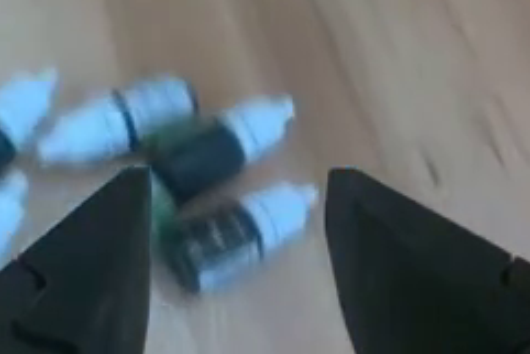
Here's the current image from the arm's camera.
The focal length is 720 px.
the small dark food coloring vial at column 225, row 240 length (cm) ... 4.4
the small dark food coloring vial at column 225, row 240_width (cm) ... 1.8
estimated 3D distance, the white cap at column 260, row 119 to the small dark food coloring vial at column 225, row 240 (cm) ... 4.0
